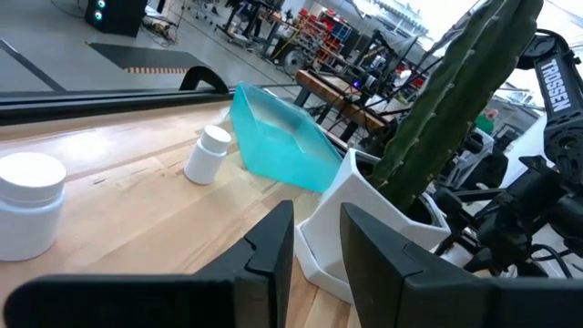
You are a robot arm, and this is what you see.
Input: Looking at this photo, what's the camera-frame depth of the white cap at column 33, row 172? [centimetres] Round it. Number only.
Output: 19
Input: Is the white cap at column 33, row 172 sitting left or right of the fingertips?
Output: left
